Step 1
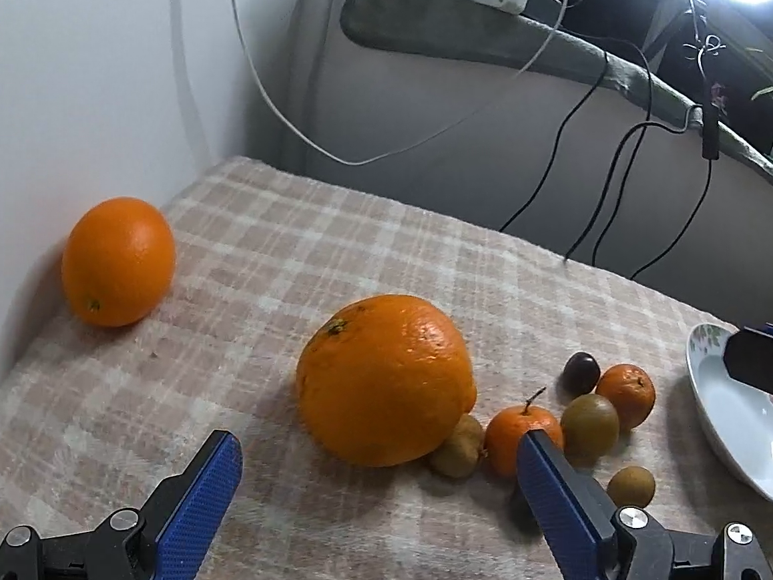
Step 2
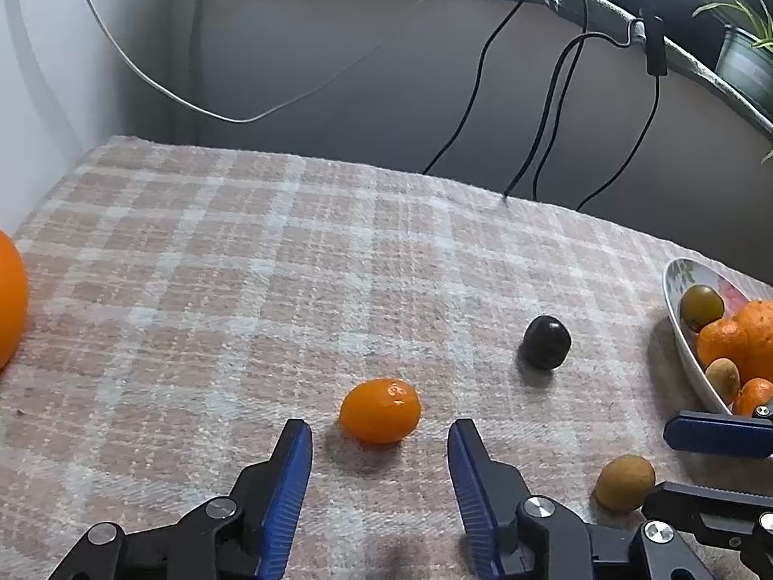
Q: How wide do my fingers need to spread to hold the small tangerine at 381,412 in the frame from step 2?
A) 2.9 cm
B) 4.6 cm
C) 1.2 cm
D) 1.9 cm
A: A
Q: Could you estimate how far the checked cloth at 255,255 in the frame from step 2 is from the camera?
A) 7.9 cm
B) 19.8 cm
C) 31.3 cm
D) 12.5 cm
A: B
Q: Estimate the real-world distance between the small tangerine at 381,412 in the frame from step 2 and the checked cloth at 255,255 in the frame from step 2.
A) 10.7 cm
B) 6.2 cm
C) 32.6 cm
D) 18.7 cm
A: A
